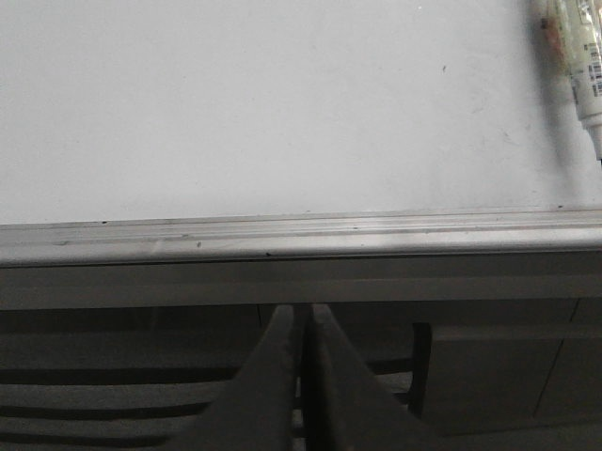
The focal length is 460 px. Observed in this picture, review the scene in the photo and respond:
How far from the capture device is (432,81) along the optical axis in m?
0.221

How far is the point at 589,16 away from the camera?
216mm

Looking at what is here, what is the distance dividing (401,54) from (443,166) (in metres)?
0.058

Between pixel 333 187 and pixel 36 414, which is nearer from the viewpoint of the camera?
pixel 333 187

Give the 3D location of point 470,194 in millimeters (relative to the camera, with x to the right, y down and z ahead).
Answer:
(79, -6, 219)

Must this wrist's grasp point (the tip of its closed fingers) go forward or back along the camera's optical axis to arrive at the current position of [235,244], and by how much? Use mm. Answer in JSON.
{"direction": "forward", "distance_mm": 109}

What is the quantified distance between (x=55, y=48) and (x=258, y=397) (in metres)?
0.231

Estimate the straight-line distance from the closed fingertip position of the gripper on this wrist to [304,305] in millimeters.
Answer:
116

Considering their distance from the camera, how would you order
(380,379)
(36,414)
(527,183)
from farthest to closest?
(36,414) → (380,379) → (527,183)

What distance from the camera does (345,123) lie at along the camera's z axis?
22.4cm

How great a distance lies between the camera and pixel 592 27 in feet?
0.708

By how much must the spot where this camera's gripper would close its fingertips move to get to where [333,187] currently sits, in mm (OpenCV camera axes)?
(16, -42, 107)

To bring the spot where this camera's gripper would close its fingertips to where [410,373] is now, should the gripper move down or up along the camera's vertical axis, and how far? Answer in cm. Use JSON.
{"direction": "down", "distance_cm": 8.3}

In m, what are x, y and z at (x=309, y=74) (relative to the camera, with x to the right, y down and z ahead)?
(0.004, -0.065, 0.227)

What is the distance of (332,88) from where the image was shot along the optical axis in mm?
225

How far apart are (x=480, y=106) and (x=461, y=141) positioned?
1.8 centimetres

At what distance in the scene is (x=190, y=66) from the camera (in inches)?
9.14

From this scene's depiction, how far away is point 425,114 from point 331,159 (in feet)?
0.162

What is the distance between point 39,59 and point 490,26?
0.223m

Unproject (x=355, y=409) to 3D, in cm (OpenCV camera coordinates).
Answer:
(0.8, 3.1, 7.1)

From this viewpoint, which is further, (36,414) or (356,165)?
(36,414)

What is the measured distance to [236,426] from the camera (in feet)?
0.212

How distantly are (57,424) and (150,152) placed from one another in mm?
258

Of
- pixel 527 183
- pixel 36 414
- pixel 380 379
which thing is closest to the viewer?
pixel 527 183

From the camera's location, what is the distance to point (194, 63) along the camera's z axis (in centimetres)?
23.2

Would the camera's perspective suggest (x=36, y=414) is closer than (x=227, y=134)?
No

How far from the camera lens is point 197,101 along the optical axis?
0.231 metres
